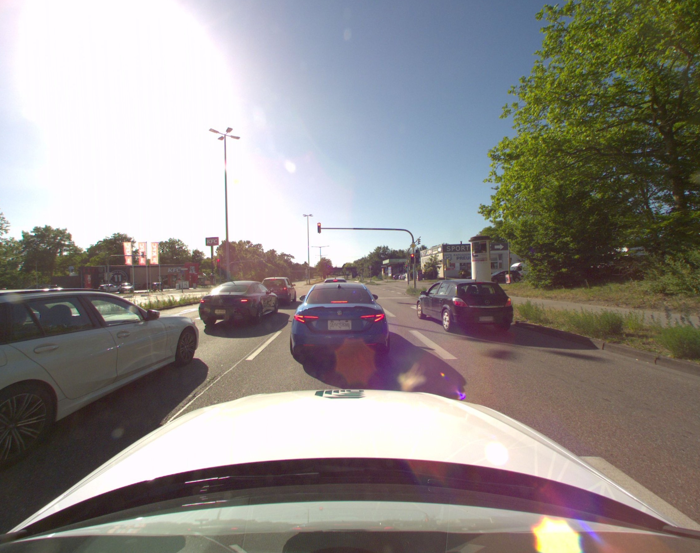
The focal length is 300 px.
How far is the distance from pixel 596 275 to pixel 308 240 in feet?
170

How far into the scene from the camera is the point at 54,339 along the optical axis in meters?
2.81

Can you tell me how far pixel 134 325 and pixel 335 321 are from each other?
294cm

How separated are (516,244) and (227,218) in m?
22.2

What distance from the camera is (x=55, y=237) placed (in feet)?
241

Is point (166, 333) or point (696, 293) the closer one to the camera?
point (166, 333)

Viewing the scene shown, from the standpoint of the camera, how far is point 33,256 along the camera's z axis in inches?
2692

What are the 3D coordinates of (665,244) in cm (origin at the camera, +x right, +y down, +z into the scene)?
(1074, -107, 1083)

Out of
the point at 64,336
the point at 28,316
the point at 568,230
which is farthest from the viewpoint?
the point at 568,230

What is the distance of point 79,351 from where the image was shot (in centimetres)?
302

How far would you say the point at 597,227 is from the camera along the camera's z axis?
13.9 meters

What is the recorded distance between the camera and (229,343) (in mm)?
6937

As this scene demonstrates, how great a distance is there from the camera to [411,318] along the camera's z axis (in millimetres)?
11135

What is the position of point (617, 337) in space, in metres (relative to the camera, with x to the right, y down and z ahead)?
(5.65, 1.26, 6.67)

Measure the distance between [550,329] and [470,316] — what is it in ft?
7.26

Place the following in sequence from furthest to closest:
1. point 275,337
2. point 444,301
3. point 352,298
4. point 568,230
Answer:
point 568,230 > point 444,301 > point 275,337 > point 352,298

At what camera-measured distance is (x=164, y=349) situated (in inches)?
180

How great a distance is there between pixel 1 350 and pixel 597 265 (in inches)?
812

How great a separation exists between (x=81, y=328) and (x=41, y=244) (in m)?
101

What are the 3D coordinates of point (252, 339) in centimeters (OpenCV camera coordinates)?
(-245, 154, 731)

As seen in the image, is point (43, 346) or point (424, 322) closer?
point (43, 346)

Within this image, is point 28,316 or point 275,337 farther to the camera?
point 275,337

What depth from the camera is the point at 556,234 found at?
48.3 feet
